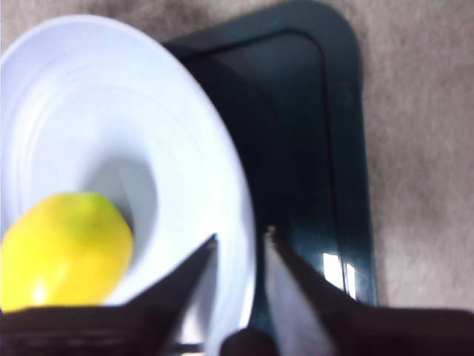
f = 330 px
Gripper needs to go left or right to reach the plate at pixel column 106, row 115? left
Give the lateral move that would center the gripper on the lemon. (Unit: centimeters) left: 7.3 cm
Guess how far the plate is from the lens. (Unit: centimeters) 17.3 cm
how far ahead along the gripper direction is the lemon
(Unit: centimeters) 1.4 cm
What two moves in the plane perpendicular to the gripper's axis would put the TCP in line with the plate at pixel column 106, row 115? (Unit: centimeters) left: 7.1 cm, then up: 3.9 cm
